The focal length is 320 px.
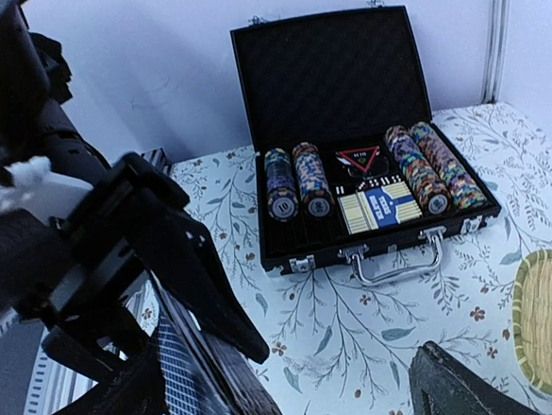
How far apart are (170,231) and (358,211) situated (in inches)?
11.62

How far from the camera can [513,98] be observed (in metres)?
0.512

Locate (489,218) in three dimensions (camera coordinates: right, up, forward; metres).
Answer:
(0.258, -0.015, 0.332)

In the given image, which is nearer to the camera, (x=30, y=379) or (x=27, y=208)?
(x=27, y=208)

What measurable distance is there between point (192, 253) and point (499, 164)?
0.487 m

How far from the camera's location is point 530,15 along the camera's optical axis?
14.83 inches

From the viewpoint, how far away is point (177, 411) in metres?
0.102

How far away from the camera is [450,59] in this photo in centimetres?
53.4

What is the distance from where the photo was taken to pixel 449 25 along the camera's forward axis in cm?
48.6

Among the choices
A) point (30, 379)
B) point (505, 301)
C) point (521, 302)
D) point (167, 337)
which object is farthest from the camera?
point (30, 379)

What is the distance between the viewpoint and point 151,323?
0.349 metres

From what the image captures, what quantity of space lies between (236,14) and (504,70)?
0.547m

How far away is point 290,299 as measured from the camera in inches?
13.49

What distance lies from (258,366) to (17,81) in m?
0.300

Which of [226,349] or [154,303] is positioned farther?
[154,303]

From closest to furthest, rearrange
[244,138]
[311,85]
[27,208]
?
[27,208], [311,85], [244,138]

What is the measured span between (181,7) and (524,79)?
0.651 m

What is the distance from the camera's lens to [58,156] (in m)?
0.129

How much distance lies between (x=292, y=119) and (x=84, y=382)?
0.470m

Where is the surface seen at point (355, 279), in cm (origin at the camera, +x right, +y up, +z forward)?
(8.7, -7.9, 34.2)

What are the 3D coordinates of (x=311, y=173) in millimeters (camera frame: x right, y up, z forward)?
(47, 44, 416)

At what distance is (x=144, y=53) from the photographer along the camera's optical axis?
0.507 meters

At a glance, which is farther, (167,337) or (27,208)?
(167,337)
